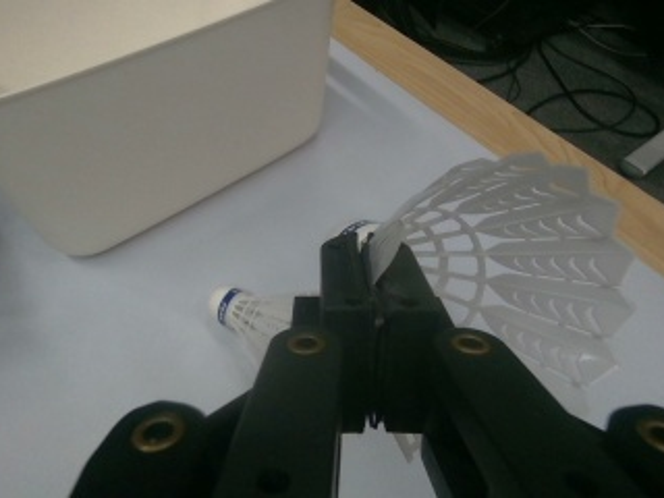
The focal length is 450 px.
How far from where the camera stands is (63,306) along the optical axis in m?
0.30

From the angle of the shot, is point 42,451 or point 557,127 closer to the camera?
point 42,451

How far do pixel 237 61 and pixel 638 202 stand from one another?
37.2cm

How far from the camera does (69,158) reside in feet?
0.80

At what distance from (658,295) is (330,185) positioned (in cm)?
25.9

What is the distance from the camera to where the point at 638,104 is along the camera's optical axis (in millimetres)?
1489

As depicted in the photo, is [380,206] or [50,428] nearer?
[50,428]

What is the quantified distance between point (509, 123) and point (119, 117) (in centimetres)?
37.6

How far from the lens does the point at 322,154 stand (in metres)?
0.40

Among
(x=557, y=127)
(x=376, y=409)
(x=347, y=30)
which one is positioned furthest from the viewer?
(x=557, y=127)

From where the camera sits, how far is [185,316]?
0.995ft

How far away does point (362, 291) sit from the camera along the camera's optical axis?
0.286 ft

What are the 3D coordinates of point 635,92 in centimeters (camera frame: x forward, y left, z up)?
(152.4, -100.9, 52.1)

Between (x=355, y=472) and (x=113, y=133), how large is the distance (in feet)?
0.78

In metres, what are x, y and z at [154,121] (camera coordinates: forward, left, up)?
(0.263, 0.105, 0.076)

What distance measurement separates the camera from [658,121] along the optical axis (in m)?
1.45

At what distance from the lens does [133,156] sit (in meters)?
0.27

